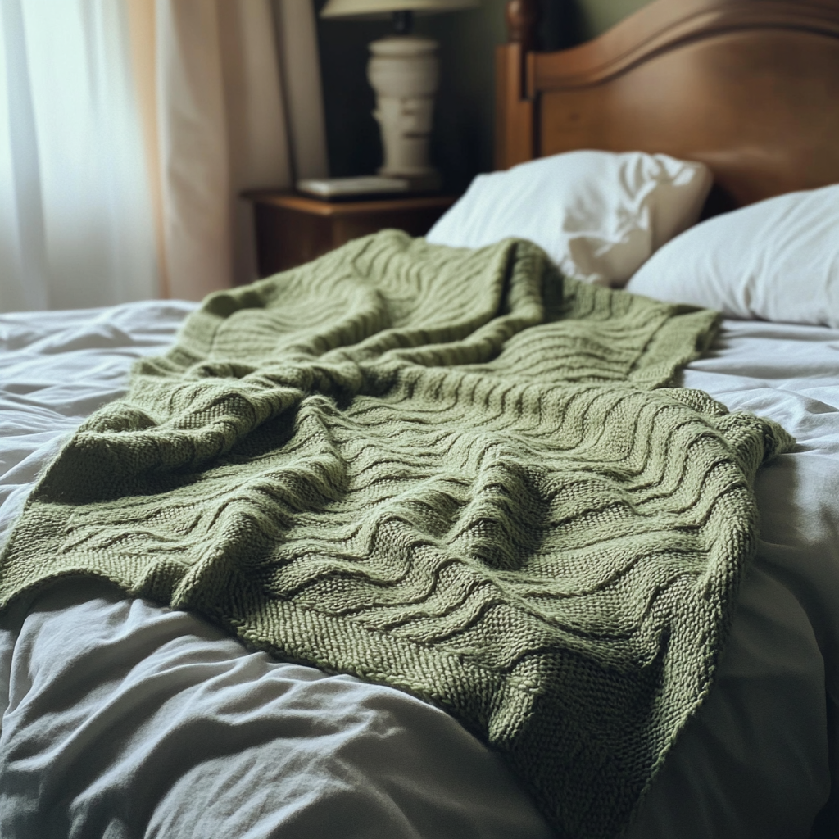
farther from viewpoint the white ceramic lamp base at x=405, y=102 vs the white pillow at x=582, y=209: the white ceramic lamp base
max dimension of the white ceramic lamp base at x=405, y=102: 1 ft
est. distance the white pillow at x=582, y=209 to the white ceramic lamp base at x=405, y=102: 3 ft
